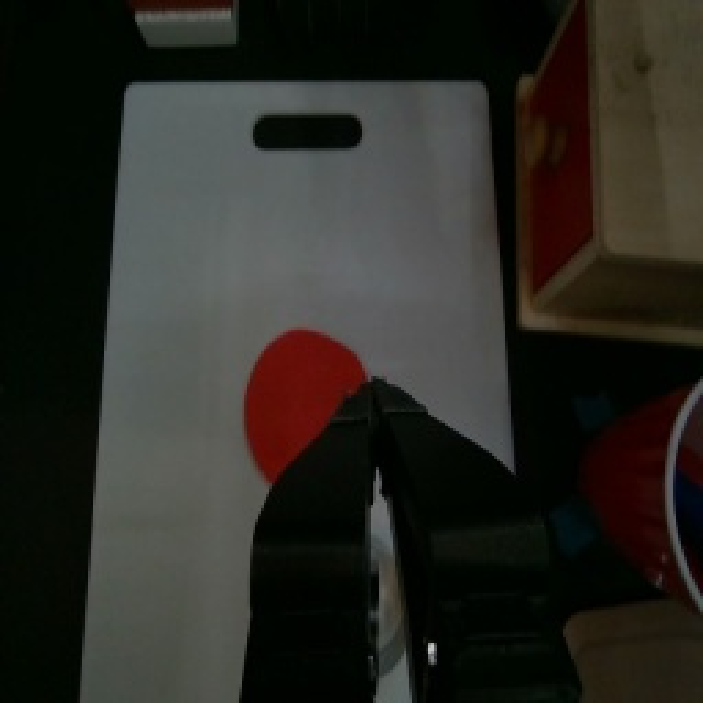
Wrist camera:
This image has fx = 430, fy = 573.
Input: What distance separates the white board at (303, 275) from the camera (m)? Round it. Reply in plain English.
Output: The photo places the white board at (303, 275) at a depth of 0.30 m.
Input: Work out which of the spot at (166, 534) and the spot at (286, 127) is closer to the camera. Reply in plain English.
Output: Of the spot at (166, 534) and the spot at (286, 127), the one in front from the camera's view is the spot at (166, 534).
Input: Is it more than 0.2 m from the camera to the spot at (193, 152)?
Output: Yes
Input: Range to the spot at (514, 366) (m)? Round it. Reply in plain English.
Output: From the viewpoint of this photo, the spot at (514, 366) is 0.30 m away.
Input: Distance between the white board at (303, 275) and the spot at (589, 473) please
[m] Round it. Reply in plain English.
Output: The distance of the white board at (303, 275) from the spot at (589, 473) is about 0.21 m.
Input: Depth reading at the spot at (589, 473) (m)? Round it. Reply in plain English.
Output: The spot at (589, 473) lies at roughly 0.27 m from the camera.
